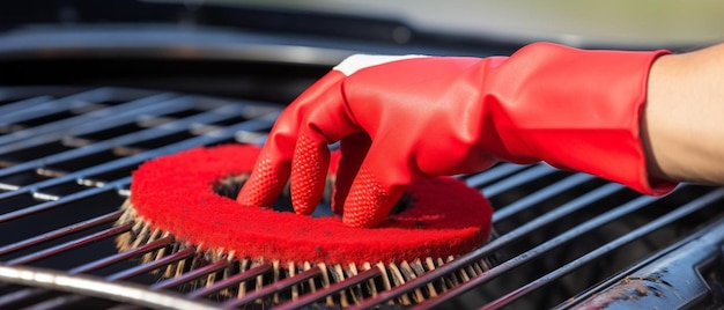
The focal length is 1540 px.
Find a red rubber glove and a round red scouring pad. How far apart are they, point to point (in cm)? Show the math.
Red rubber glove: pixel (456, 123), depth: about 89.7 cm
Round red scouring pad: pixel (289, 231), depth: about 89.7 cm
Difference in the image plane: about 11.6 cm
Depth difference = 89.7 - 89.7 = 0.0 cm
Distance = sqrt(difference in the image plane^2 + depth difference^2) = sqrt(11.6^2 + 0.0^2) = 11.6 cm
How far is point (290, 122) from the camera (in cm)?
94.9
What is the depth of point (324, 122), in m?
0.928
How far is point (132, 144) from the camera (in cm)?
122.9
